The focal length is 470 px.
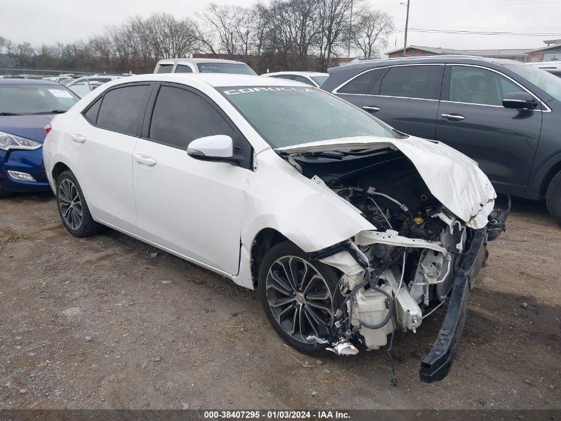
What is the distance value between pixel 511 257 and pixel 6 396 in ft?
13.7

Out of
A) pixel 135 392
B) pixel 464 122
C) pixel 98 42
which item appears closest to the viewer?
pixel 135 392

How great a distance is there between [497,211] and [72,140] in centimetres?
389

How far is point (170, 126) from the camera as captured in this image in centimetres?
375

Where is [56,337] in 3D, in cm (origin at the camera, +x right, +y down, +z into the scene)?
(-153, 87, 322)

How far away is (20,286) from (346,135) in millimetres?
2967

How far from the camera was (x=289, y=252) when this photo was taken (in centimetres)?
287

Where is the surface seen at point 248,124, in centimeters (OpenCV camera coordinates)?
(-22, -59, 325)

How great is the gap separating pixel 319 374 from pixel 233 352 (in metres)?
0.58

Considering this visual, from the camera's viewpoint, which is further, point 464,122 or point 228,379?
point 464,122

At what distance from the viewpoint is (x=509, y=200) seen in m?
3.86

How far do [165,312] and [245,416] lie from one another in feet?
4.11

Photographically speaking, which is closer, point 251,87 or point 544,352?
point 544,352

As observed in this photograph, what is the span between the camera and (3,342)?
3.16 metres

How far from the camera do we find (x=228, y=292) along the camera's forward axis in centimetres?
385

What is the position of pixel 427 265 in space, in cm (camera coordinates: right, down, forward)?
(86, 32, 277)

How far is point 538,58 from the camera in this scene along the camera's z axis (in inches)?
2106

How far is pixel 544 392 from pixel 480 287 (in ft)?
4.17

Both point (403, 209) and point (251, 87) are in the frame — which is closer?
point (403, 209)

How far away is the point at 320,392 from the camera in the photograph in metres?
2.69

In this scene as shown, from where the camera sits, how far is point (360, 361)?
2.97 metres

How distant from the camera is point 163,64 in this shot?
11279 millimetres

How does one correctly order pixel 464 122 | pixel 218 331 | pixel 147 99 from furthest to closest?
pixel 464 122 → pixel 147 99 → pixel 218 331
